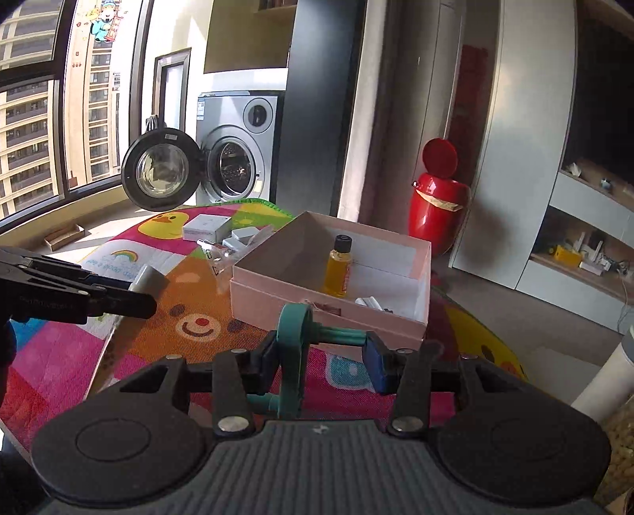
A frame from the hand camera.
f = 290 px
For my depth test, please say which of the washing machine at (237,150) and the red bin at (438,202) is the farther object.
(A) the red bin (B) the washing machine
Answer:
B
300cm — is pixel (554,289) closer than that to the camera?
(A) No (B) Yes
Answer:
B
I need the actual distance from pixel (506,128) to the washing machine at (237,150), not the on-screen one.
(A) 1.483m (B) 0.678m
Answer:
A
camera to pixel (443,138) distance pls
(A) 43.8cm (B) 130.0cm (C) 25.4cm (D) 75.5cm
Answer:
B
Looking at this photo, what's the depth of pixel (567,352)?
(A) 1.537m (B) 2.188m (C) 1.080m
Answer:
C
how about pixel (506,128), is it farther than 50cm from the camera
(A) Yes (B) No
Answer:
A
